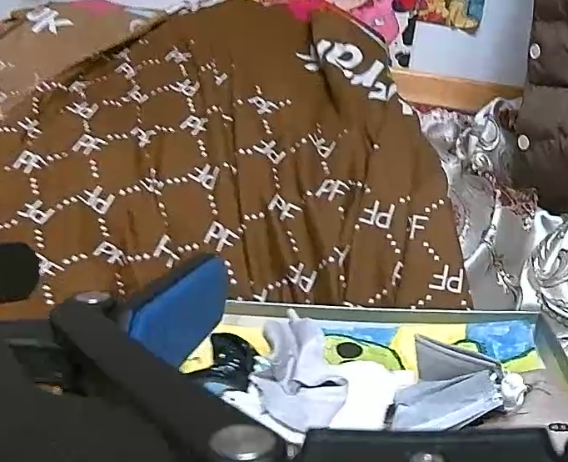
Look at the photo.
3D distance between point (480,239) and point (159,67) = 18.4 in.
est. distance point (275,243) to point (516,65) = 27.7 in.
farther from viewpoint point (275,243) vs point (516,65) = Point (516,65).
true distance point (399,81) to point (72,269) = 29.6 in.
